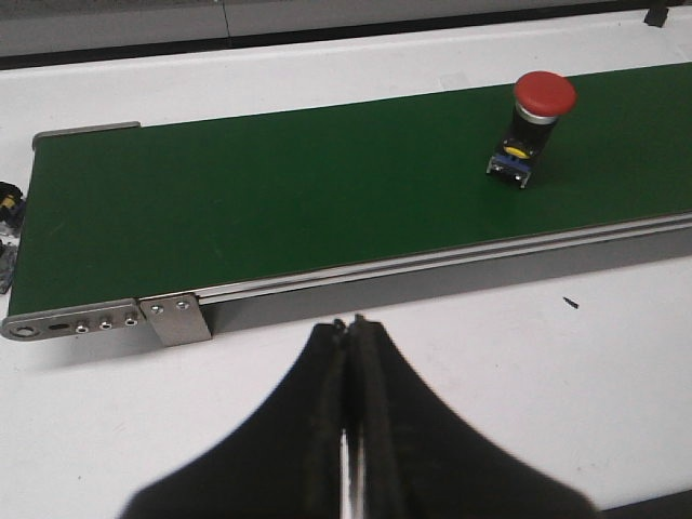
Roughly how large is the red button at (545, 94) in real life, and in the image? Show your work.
True span ~ 3.8 cm
Edges: (515, 94), (575, 94)
Apparent span = 575 - 515 = 60 px
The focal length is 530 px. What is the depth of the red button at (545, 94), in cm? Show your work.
Depth = focal length * true span / apparent span = 530 * 3.8 / 60 = 33.6 cm
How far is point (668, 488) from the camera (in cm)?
34.9
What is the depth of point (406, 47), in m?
0.588
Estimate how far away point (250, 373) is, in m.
0.381
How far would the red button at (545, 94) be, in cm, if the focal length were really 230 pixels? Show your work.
Depth = focal length * true span / apparent span = 230 * 3.8 / 60 = 14.6 cm
